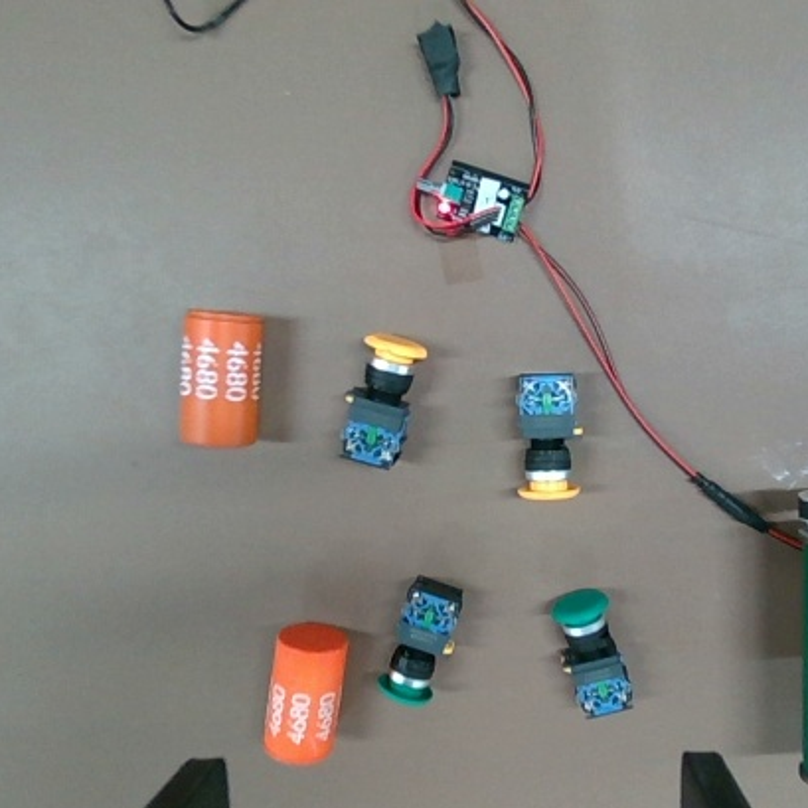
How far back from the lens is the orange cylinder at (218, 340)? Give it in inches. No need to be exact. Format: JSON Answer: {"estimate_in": 18}
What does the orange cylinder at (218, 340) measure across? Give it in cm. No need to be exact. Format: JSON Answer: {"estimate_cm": 5}
